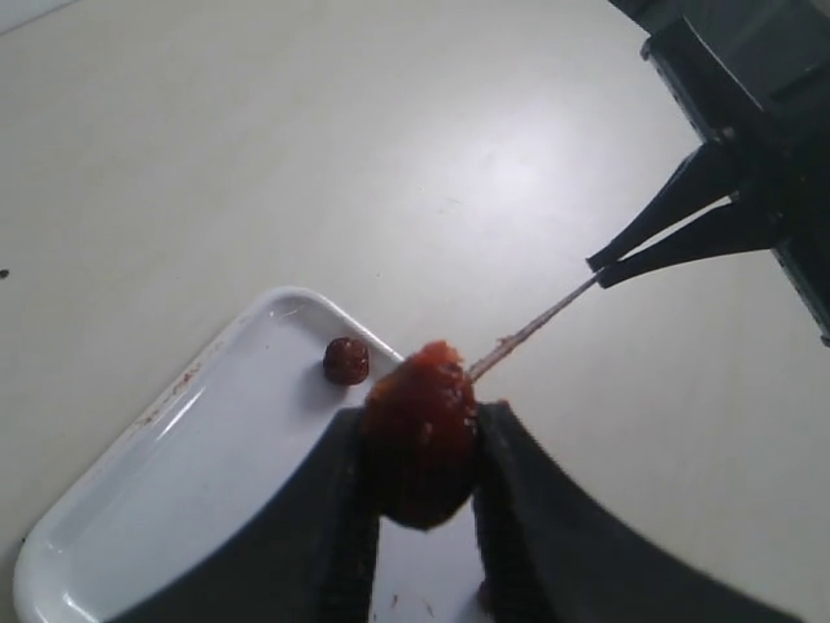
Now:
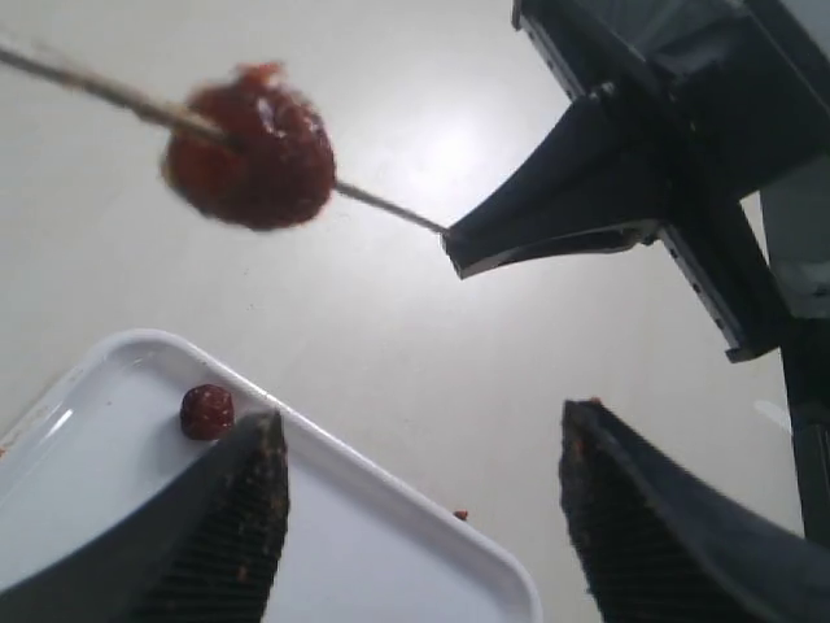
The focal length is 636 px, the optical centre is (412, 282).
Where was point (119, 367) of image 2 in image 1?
[274, 318]
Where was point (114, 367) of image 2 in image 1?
[270, 318]
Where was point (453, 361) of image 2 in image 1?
[554, 339]
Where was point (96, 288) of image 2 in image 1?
[253, 251]
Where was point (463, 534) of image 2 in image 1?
hidden
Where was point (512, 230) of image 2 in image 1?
moved
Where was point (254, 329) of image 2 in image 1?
[381, 295]
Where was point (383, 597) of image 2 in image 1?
hidden
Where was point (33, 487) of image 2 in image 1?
[210, 409]
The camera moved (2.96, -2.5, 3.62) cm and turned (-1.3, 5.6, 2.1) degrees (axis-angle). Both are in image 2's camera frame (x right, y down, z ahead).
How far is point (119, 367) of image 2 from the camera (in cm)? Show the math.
Same point in image 1: (274, 318)
Lens distortion: small
Without the rotation = (274, 318) rotated by (1.3, -5.6, -2.1) degrees = (209, 311)
Disparity in x = 209 - 119 = 90 px
Pixels from centre = 209 - 412 = -203 px
Depth = (focal length * move right - pixels from centre * move ahead) / disparity = (636 * 2.96 - (-203) * 3.62) / 90 = (1882.56 - (-734.86)) / 90 = 2617.42 / 90 = 29.1 cm
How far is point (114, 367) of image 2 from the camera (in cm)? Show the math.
Same point in image 1: (270, 318)
Lens distortion: small
Without the rotation = (270, 318) rotated by (1.3, -5.6, -2.1) degrees = (204, 311)
Disparity in x = 204 - 114 = 90 px
Pixels from centre = 204 - 412 = -208 px
Depth = (focal length * move right - pixels from centre * move ahead) / disparity = (636 * 2.96 - (-208) * 3.62) / 90 = (1882.56 - (-752.96)) / 90 = 2635.52 / 90 = 29.3 cm
